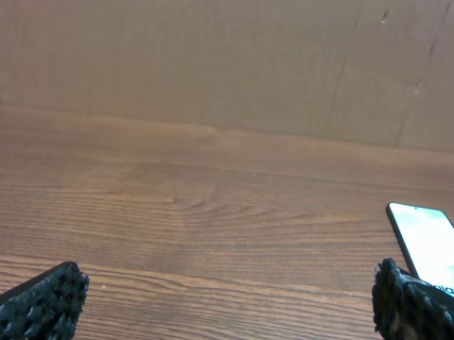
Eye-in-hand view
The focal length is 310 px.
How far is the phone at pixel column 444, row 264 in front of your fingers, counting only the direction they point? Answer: The phone at pixel column 444, row 264 is 18.1cm ahead.
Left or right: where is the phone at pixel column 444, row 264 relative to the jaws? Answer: Right, I think.
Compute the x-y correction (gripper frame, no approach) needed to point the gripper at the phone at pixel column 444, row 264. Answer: The gripper should go 22.8cm right and 16.5cm down.
